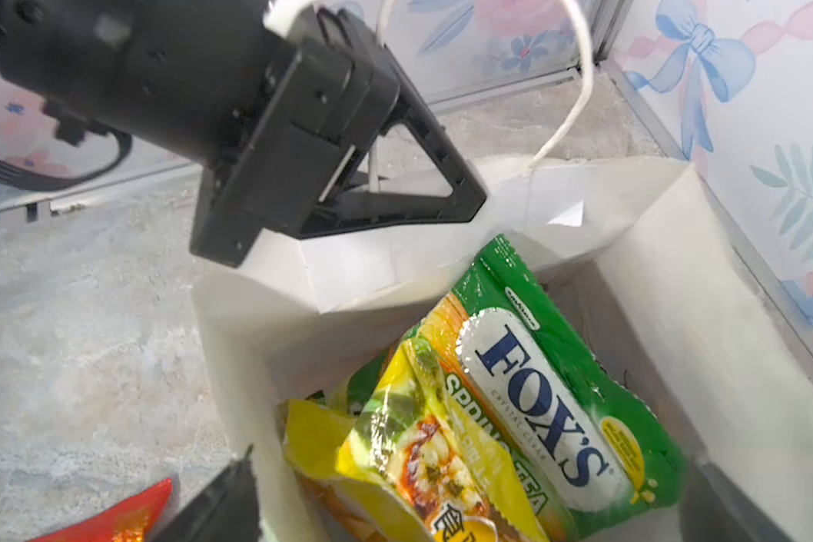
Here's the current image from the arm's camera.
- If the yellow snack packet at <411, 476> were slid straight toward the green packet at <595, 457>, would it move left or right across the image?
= right
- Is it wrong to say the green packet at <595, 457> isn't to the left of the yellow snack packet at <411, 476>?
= no
